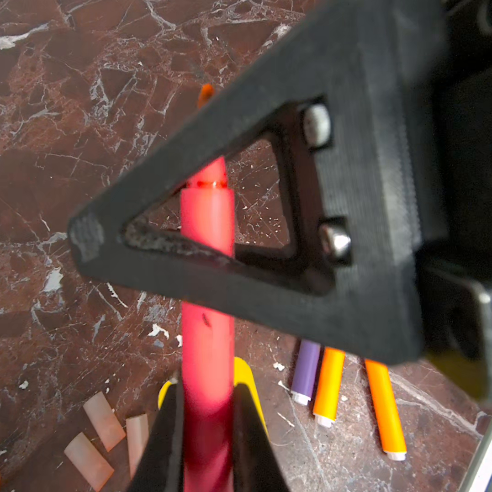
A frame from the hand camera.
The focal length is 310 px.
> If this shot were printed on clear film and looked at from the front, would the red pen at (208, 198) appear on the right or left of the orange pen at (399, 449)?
left
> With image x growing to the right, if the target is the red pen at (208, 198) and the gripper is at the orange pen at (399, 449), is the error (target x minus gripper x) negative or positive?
negative
